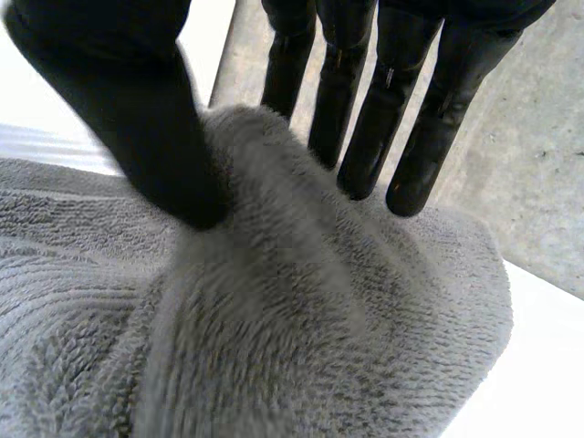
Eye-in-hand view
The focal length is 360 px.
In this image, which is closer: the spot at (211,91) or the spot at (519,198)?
The spot at (519,198).

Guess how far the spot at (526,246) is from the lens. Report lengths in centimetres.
Roughly 50.0 cm.

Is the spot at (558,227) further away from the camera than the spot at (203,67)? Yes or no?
No.

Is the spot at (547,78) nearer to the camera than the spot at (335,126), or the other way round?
The spot at (335,126).

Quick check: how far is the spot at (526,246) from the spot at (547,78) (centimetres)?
Roughly 22.7 cm.

